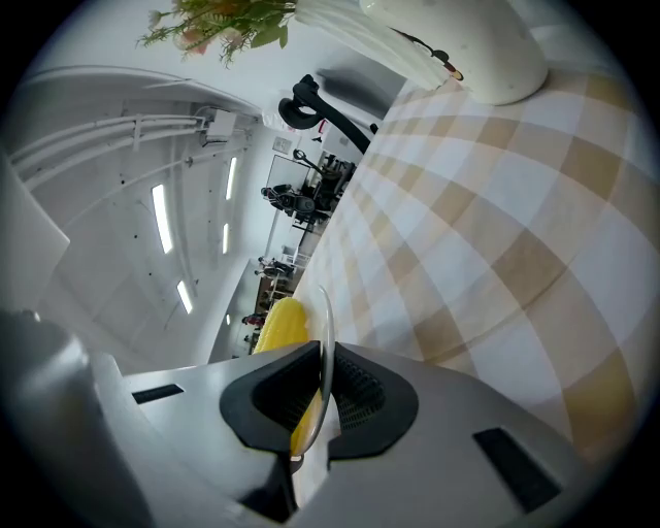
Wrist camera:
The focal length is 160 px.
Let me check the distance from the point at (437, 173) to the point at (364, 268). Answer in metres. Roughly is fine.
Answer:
They're about 0.12 metres apart.
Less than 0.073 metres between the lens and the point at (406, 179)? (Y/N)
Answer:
N.
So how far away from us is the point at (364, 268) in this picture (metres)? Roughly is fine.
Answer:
Its depth is about 0.17 metres.
